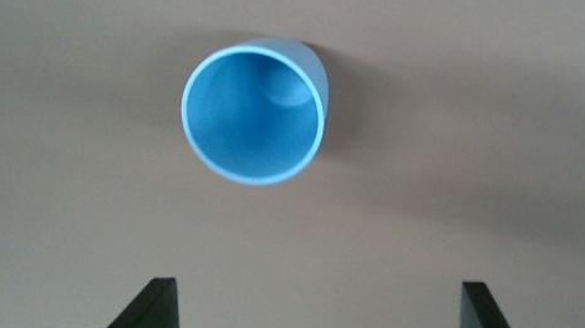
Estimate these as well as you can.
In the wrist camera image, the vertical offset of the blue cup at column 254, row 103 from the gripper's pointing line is 4.8 cm up.
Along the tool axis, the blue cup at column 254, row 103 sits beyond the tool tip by 19.1 cm.
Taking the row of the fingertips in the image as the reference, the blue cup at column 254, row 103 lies above it.
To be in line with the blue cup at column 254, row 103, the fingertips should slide 6.0 cm left.
